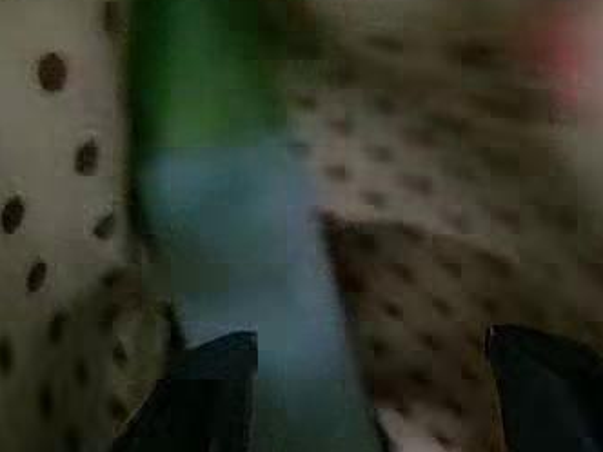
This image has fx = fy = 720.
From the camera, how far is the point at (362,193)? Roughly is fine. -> Approximately 13 cm.
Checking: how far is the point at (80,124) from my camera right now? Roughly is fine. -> Around 9 cm.
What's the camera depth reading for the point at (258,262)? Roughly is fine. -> About 11 cm from the camera.
